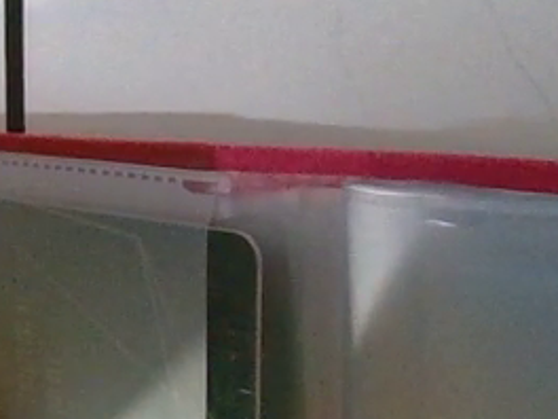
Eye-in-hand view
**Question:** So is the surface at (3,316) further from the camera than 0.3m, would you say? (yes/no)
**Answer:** No.

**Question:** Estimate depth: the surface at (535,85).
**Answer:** 8.0cm.

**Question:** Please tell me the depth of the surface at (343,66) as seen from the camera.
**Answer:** 9.0cm.

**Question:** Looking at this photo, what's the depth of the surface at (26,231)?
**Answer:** 11.0cm.

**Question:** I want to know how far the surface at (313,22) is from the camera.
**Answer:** 9.1cm.

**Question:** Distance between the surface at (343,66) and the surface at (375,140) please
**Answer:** 0.9cm.

